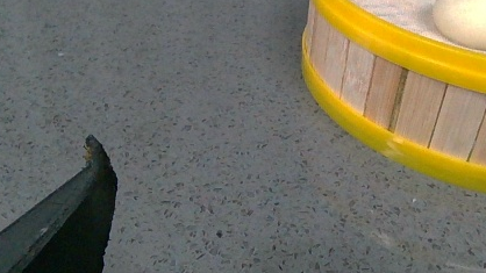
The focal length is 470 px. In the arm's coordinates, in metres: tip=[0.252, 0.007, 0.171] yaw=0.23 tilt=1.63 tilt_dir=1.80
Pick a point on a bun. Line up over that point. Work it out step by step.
Bun: at (485, 13)
Going straight down, the gripper lands: below the image
Offset right in the image ≈ 0.120 m
Offset up in the image ≈ 0.169 m
Image right, in the arm's axes = (cos(yaw), sin(yaw)) = (cos(0.23), sin(0.23)) = (0.974, 0.228)
Image up, in the arm's axes = (-sin(yaw), cos(yaw)) = (-0.228, 0.974)
Move = offset right × image right + offset up × image up = 0.120 × (0.974, 0.228) + 0.169 × (-0.228, 0.974) = (0.078, 0.192) m
Goal = tip + move = (0.252, 0.007) + (0.078, 0.192) = (0.330, 0.199) m
Distance to move = √(0.078² + 0.192²) = 0.207 m
Lined up before moving (within 0.02 m)? 0.207 ≥ 0.02, so no
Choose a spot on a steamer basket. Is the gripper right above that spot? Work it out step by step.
Steamer basket: at (450, 106)
Going straight down, the gripper lands: below the image
Offset right in the image ≈ 0.074 m
Offset up in the image ≈ 0.092 m
Image right, in the arm's axes = (cos(yaw), sin(yaw)) = (cos(0.23), sin(0.23)) = (0.974, 0.228)
Image up, in the arm's axes = (-sin(yaw), cos(yaw)) = (-0.228, 0.974)
Move = offset right × image right + offset up × image up = 0.074 × (0.974, 0.228) + 0.092 × (-0.228, 0.974) = (0.051, 0.106) m
Goal = tip + move = (0.252, 0.007) + (0.051, 0.106) = (0.303, 0.113) m
Distance to move = √(0.051² + 0.106²) = 0.118 m
Lined up (within 0.02 m)? 0.118 ≥ 0.02, so no
